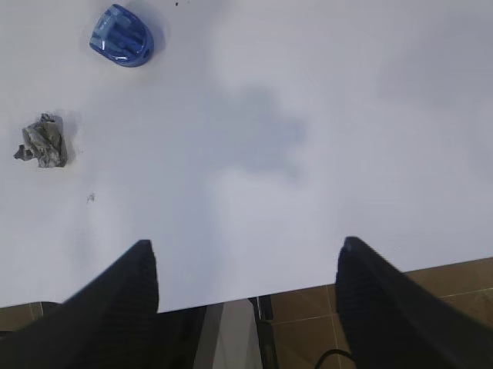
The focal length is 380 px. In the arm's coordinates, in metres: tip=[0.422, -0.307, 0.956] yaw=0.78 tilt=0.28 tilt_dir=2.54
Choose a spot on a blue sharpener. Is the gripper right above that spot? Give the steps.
Blue sharpener: pixel (122, 34)
Going straight down, the gripper lands at: (252, 170)
Offset right in the picture ≈ -0.091 m
Offset up in the picture ≈ 0.097 m
Picture right, in the arm's axes = (cos(yaw), sin(yaw)) = (cos(0.78), sin(0.78)) = (0.711, 0.703)
Picture up, in the arm's axes = (-sin(yaw), cos(yaw)) = (-0.703, 0.711)
Move = offset right · picture right + offset up · picture up = -0.091 · (0.711, 0.703) + 0.097 · (-0.703, 0.711) = (-0.133, 0.005) m
Goal = tip + move = (0.422, -0.307) + (-0.133, 0.005) = (0.289, -0.302) m
Length of the move = √((-0.133)² + 0.005²) = 0.133 m
Lined up (within 0.02 m)? 0.133 ≥ 0.02, so no
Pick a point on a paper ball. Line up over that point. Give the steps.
Paper ball: pixel (45, 141)
Going straight down, the gripper lands at: (252, 170)
Offset right in the picture ≈ -0.146 m
Offset up in the picture ≈ 0.023 m
Picture right, in the arm's axes = (cos(yaw), sin(yaw)) = (cos(0.78), sin(0.78)) = (0.711, 0.703)
Picture up, in the arm's axes = (-sin(yaw), cos(yaw)) = (-0.703, 0.711)
Move = offset right · picture right + offset up · picture up = -0.146 · (0.711, 0.703) + 0.023 · (-0.703, 0.711) = (-0.120, -0.086) m
Goal = tip + move = (0.422, -0.307) + (-0.120, -0.086) = (0.302, -0.393) m
Length of the move = √((-0.120)² + (-0.086)²) = 0.148 m
Lined up before moving (within 0.02 m)? 0.148 ≥ 0.02, so no
